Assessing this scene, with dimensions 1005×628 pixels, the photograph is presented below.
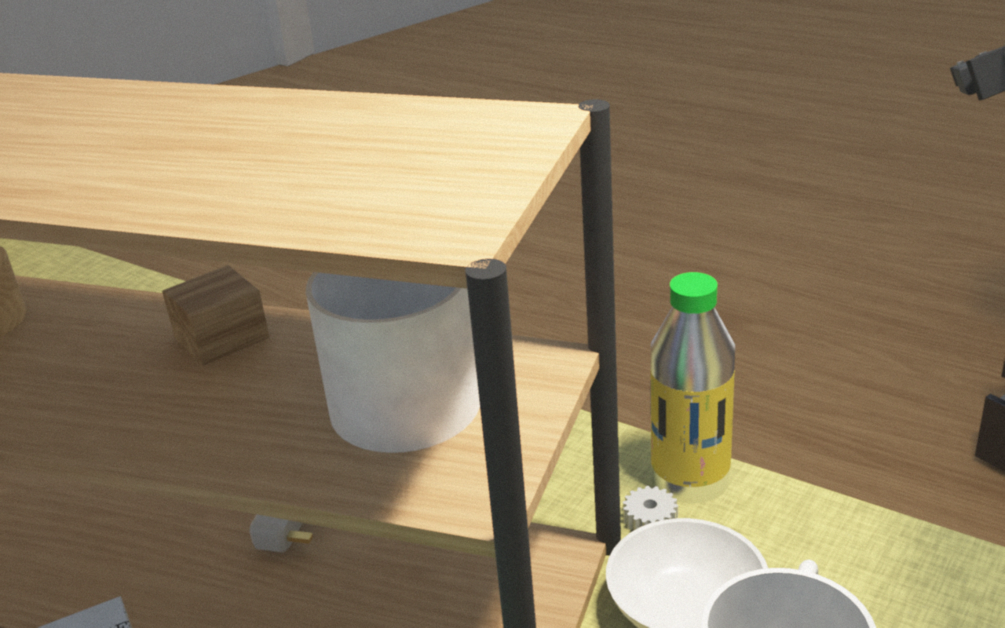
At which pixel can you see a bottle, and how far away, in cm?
(692, 394), 75.3 cm

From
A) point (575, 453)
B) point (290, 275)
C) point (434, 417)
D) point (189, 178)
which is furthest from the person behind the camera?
point (290, 275)

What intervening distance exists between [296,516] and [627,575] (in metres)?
0.240

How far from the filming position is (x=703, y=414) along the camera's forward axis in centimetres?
76.2

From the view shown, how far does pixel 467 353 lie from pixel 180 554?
0.976 ft

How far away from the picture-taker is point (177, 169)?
575 millimetres

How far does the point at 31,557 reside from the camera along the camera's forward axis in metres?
0.791

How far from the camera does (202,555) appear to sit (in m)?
0.780

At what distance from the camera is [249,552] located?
779 millimetres

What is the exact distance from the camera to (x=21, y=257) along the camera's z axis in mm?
1196

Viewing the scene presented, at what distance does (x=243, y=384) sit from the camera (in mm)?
680

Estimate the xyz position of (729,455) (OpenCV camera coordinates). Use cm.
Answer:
(15.8, 9.8, 80.0)

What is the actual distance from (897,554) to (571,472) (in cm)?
22.9

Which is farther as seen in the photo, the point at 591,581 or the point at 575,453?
the point at 575,453

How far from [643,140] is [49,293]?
218.9 centimetres

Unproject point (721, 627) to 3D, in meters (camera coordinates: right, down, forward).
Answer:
(0.119, 0.169, 0.623)

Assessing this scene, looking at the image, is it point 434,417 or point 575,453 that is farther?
point 575,453

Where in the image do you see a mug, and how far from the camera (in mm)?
(393, 360), 584 mm

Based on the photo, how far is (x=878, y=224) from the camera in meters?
2.388
